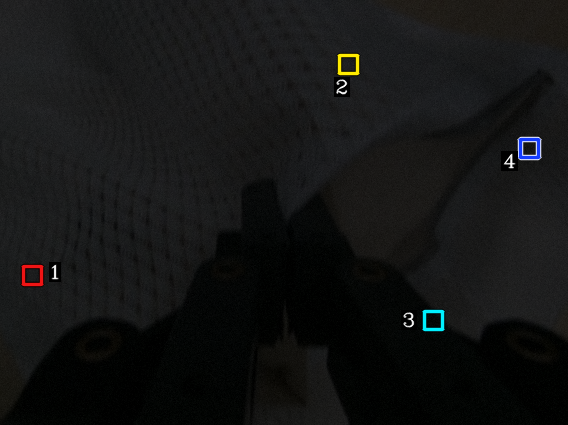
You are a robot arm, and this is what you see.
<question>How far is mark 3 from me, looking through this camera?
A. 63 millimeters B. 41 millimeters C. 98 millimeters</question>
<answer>A.</answer>
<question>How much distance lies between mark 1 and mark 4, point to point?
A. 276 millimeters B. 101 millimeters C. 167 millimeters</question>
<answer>A.</answer>
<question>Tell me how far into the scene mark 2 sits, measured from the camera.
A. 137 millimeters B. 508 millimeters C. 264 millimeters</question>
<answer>A.</answer>
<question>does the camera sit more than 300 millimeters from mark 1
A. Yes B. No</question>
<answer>B.</answer>
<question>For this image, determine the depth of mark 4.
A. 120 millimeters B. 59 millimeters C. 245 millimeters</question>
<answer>C.</answer>
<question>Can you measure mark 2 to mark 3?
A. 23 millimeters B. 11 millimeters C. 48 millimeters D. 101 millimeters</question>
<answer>D.</answer>
